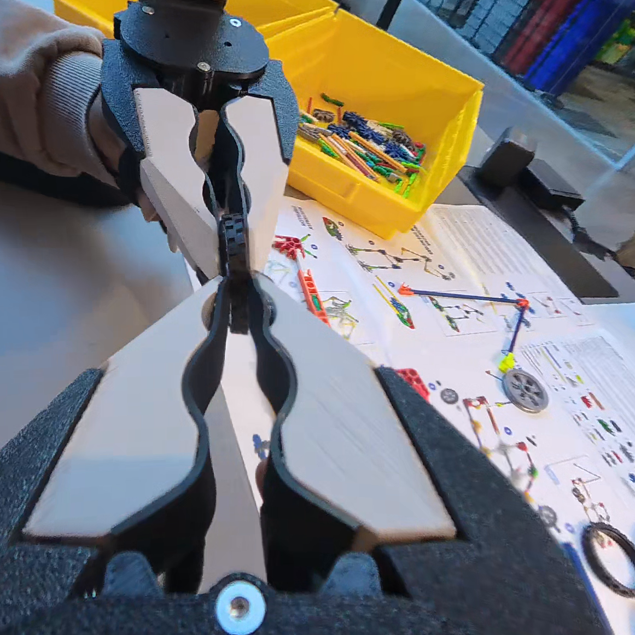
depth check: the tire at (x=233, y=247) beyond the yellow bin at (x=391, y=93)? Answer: no
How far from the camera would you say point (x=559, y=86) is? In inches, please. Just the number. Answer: 181.9
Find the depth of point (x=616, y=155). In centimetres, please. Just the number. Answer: 410.9
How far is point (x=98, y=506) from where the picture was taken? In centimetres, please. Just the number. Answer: 6.1
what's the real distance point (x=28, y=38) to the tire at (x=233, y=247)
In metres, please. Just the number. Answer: 0.231
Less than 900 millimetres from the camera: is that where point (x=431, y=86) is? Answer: yes
